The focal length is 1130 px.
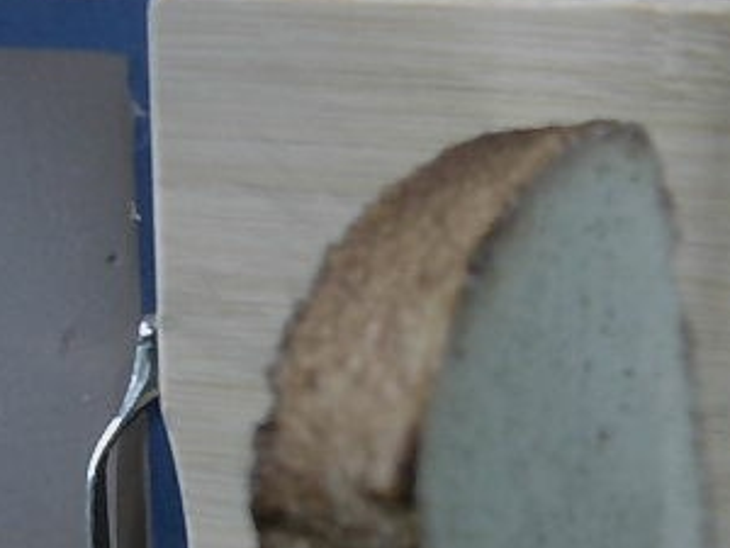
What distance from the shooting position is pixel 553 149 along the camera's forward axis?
0.409ft

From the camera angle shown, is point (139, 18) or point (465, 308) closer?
point (465, 308)

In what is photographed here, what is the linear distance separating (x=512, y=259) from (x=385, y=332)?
0.019 metres

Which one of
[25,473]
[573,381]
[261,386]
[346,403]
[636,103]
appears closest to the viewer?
[346,403]

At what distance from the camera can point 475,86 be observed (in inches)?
7.90

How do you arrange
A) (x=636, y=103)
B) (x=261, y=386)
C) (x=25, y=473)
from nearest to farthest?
(x=636, y=103), (x=261, y=386), (x=25, y=473)

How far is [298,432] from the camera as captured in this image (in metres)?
0.101

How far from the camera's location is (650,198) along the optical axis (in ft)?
0.500

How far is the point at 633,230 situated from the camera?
146 mm

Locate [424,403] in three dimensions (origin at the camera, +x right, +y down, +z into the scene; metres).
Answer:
(0.005, 0.011, 0.099)

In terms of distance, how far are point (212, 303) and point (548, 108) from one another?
71 millimetres

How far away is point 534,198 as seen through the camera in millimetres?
120

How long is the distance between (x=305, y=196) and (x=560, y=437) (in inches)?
3.65

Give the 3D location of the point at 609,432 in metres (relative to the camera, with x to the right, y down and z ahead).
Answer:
(0.031, 0.020, 0.144)

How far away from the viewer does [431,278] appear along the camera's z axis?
10.6 cm

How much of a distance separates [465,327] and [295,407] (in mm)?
18

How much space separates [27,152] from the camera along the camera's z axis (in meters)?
0.230

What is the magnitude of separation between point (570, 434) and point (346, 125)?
9.1cm

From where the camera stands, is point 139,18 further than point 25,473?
No

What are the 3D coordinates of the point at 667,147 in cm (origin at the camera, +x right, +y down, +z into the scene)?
(5.2, -2.1, 19.8)

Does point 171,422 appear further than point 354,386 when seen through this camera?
Yes

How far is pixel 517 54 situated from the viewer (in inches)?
7.81
